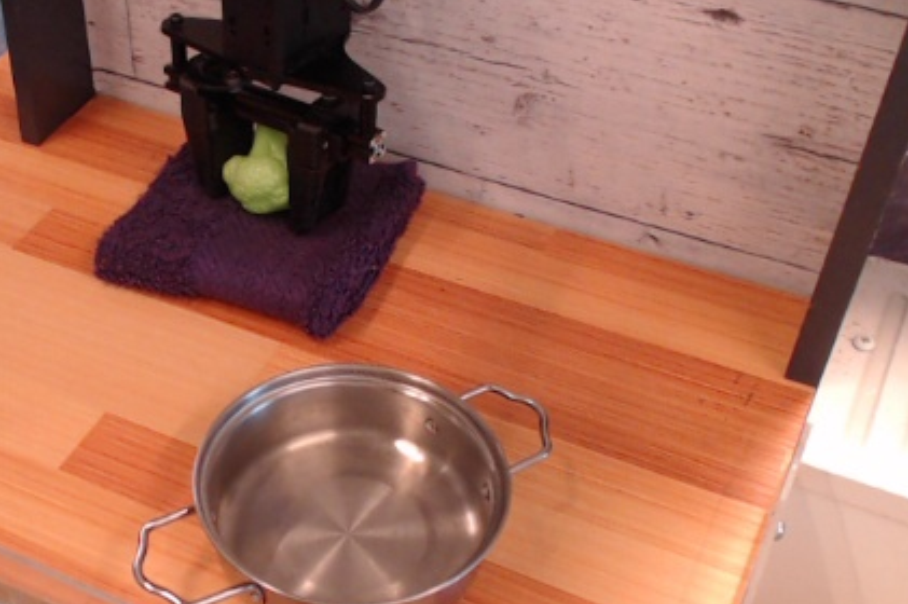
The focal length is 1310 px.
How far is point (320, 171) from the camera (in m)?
0.491
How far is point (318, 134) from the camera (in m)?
0.481
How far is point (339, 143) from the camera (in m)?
0.489
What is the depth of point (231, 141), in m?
0.535
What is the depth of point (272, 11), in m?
0.467
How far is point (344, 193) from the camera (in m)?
0.521
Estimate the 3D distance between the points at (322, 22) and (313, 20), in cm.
0.6
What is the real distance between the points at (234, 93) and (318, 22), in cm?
4.5
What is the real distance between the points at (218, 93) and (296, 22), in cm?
5.2
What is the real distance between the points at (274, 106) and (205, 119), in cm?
3.1
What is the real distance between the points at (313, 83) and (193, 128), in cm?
6.6
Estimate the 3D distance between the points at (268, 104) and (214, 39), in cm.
3.3
